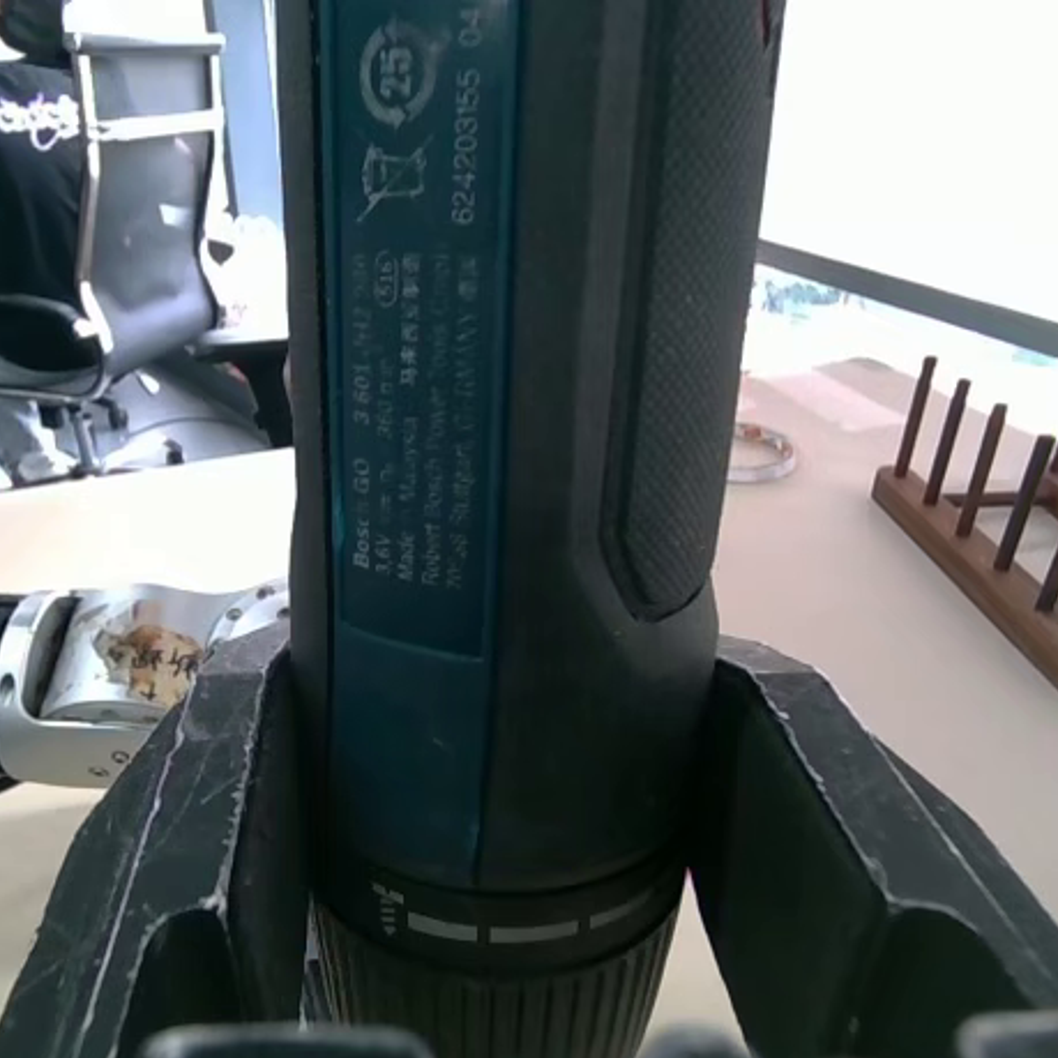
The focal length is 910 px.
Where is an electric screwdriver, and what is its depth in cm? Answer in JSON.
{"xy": [524, 183], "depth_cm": 5.8}
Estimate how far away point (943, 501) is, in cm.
55.7
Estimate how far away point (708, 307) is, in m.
0.063
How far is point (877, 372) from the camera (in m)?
0.784
